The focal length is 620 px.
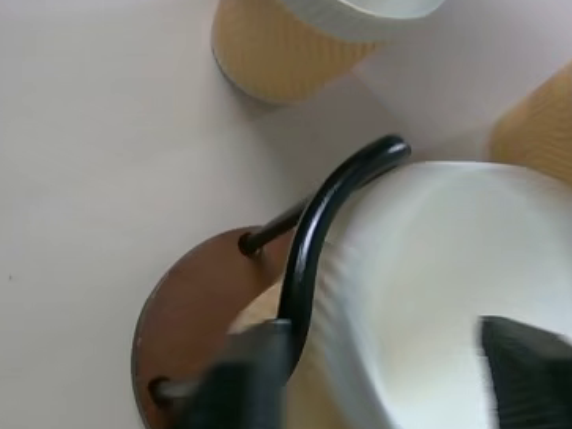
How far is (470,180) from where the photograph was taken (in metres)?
0.148

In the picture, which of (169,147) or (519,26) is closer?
(169,147)

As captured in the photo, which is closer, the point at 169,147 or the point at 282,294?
the point at 282,294

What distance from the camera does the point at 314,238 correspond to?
0.121 metres

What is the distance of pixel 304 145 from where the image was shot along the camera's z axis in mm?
279

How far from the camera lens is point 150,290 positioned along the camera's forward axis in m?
0.234

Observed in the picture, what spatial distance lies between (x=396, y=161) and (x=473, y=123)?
206mm

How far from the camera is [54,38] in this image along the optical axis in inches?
9.73

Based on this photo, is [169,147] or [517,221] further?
[169,147]

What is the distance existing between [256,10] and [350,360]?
139mm

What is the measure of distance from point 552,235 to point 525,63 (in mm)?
221

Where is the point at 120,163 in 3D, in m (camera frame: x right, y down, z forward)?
(-0.063, -0.019, 0.244)

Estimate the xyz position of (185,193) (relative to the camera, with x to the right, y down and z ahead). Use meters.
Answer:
(-0.040, -0.008, 0.251)

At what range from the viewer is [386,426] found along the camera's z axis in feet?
0.401

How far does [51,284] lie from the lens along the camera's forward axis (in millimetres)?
221

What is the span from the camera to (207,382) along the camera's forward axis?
7.6 centimetres

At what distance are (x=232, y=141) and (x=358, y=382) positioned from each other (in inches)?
6.30
